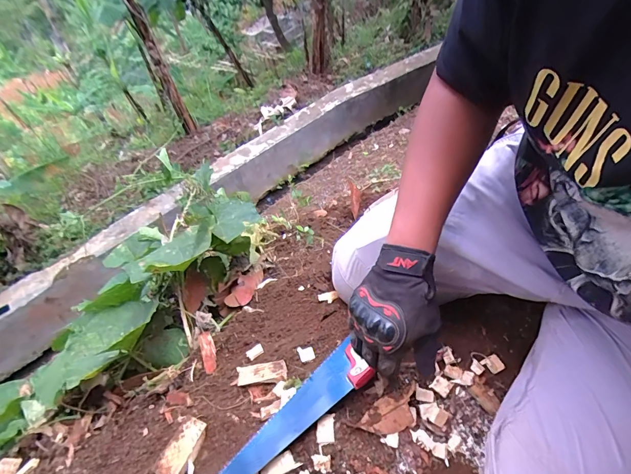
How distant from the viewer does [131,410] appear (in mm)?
682

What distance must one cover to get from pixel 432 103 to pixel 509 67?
11.6 cm

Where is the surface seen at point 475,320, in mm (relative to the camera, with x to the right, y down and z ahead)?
(278, 144, 599)

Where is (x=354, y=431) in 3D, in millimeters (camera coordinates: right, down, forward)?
(59, 292, 520)

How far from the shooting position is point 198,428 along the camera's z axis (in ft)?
1.883

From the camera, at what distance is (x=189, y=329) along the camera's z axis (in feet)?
2.375

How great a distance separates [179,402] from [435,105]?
0.643 metres

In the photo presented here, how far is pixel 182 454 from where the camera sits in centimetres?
54.9

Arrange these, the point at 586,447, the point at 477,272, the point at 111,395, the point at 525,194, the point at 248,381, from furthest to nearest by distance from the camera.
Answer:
the point at 111,395 > the point at 248,381 > the point at 477,272 > the point at 525,194 > the point at 586,447

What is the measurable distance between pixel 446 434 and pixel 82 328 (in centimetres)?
77.6

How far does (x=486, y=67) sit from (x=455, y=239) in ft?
0.735

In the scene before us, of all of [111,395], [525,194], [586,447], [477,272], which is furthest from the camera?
[111,395]

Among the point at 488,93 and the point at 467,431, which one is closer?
the point at 488,93

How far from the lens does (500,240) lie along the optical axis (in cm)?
46.1

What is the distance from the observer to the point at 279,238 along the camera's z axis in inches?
43.27

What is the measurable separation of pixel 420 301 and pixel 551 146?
0.649 feet

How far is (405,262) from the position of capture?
0.399 meters

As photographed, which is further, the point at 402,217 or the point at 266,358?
the point at 266,358

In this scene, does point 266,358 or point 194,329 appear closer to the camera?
point 266,358

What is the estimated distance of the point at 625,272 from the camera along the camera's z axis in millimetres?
277

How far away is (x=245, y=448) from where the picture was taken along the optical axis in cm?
52.3

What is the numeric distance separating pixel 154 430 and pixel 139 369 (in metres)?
0.164

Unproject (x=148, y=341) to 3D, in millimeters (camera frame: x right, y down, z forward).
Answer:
(-362, 225, 746)
